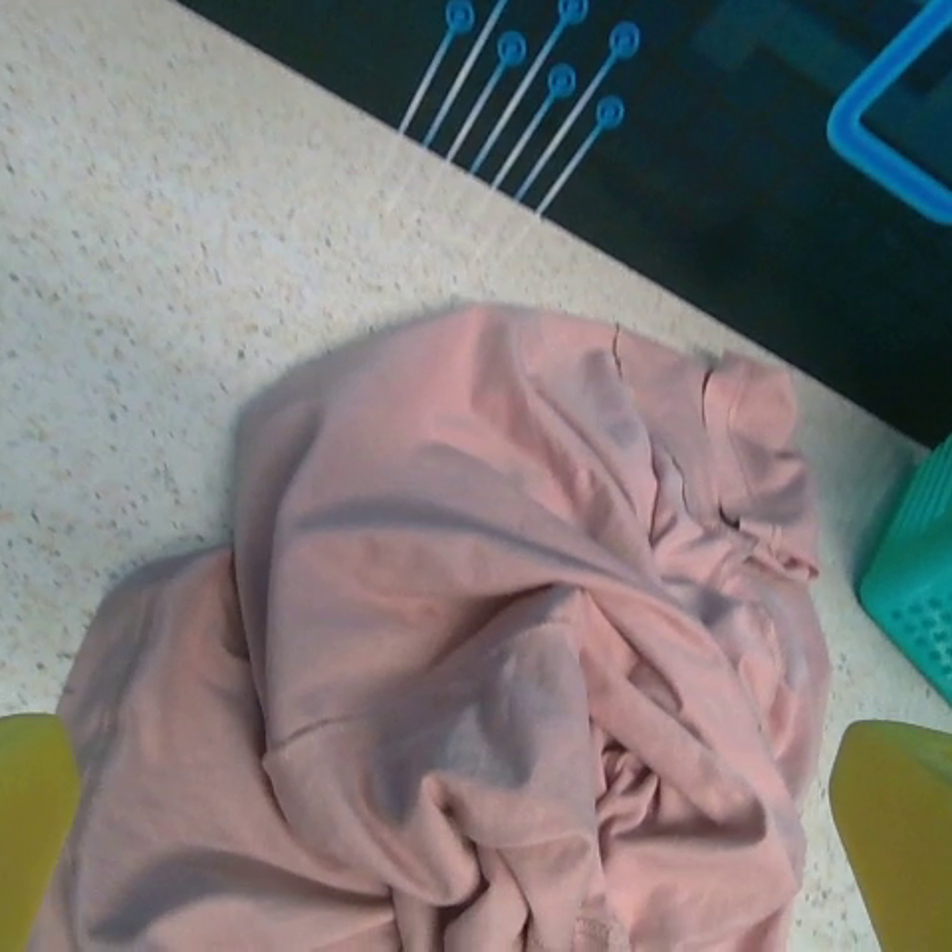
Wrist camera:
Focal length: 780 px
To back the gripper away from the t-shirt seen at [500, 655] along the image's horizontal axis, should it move left or right?
1: right
2: left
Answer: 2
The cloth seen at [461, 855] remains still. In the picture, must the t-shirt seen at [500, 655] travel down or up to get to it?
1: down
2: up
Answer: 1
